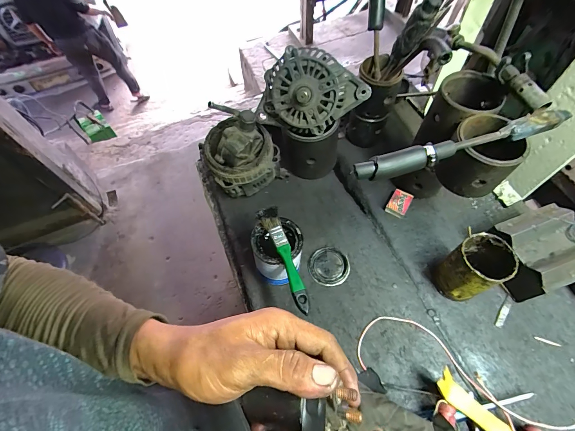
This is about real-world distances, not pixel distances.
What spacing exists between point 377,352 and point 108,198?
5.838 ft

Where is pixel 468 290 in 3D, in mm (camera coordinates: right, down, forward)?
(285, 119, 472)

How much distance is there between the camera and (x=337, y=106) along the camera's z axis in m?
0.514

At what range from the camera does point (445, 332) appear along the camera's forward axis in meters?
0.494

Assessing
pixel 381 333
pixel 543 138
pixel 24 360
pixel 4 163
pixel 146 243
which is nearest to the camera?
pixel 24 360

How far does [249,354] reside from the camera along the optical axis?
19.8 cm

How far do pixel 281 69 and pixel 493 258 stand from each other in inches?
18.05

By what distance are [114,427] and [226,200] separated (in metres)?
0.473

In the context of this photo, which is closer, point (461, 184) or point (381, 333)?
point (461, 184)

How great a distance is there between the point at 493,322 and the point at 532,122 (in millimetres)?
320

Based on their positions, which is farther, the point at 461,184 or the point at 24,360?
the point at 461,184

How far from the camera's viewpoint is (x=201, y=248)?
153.8 cm

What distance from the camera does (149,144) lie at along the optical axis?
2.256 metres

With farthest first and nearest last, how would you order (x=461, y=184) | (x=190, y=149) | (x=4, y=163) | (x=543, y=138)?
(x=190, y=149), (x=4, y=163), (x=543, y=138), (x=461, y=184)

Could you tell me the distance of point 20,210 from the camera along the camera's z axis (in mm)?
1470

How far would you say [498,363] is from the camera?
1.529 feet

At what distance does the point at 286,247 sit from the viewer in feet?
1.518

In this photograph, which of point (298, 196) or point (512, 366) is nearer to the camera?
point (512, 366)

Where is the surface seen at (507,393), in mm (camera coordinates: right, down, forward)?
(327, 264, 444)

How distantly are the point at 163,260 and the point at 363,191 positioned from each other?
1.246m

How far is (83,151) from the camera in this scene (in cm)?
225.6

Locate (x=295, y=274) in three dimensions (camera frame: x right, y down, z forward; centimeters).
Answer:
(1.2, 8.8, 44.2)

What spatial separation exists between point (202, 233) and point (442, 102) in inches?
52.42
